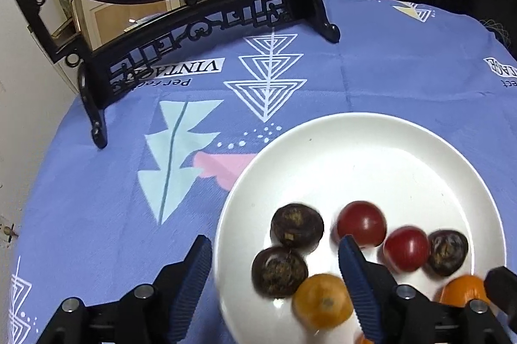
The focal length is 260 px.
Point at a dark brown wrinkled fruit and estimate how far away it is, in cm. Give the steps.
Position in the image: (298, 227)
Endpoints: (271, 221), (323, 230)
Apparent size = √((323 − 271)² + (230 − 221)²) = 53 px
True size ≈ 4.1 cm
Depth = focal length × true size ÷ apparent size = 260 × 4.1 ÷ 53 = 20.1 cm
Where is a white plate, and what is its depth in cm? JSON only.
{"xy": [331, 161], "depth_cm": 24.3}
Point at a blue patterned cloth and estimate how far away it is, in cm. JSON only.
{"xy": [115, 214], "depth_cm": 24.5}
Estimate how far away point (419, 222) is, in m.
0.211
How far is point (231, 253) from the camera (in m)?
0.191
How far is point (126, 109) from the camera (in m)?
0.322
